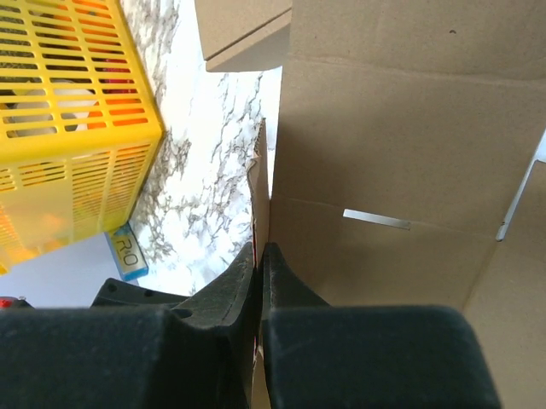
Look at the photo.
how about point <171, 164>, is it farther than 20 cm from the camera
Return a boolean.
true
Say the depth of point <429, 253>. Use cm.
13.2 cm
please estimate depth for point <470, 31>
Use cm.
10.2 cm
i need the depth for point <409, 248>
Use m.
0.134 m
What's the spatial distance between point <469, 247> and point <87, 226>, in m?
0.631 m
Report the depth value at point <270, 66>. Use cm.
22.2 cm
